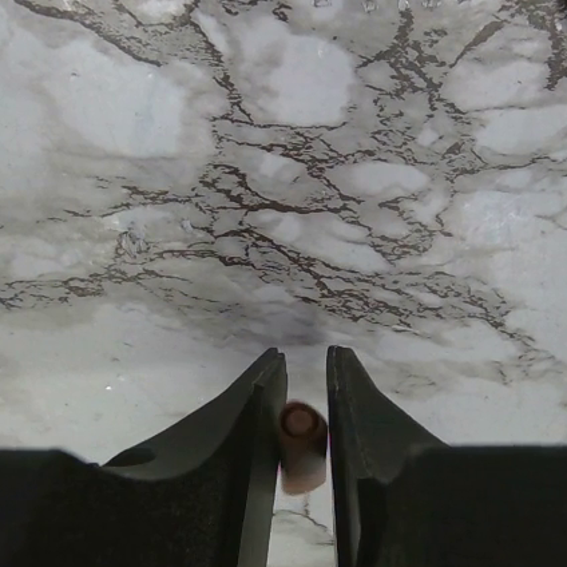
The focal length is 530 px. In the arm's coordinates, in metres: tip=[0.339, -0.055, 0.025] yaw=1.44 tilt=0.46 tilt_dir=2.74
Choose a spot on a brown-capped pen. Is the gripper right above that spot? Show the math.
Brown-capped pen: at (304, 432)
Where the gripper would land: (305, 358)
Offset right in the image ≈ -0.004 m
Offset up in the image ≈ -0.003 m
Image right, in the arm's axes = (cos(yaw), sin(yaw)) = (cos(1.44), sin(1.44)) = (0.130, 0.991)
Image up, in the arm's axes = (-sin(yaw), cos(yaw)) = (-0.991, 0.130)
Move = offset right × image right + offset up × image up = -0.004 × (0.130, 0.991) + (-0.003) × (-0.991, 0.130) = (0.002, -0.004) m
New position = tip + move = (0.339, -0.055) + (0.002, -0.004) = (0.341, -0.059) m
Length of the move = √(0.002² + (-0.004)²) = 0.004 m
Lined up (within 0.02 m)? 0.004 < 0.02, so yes
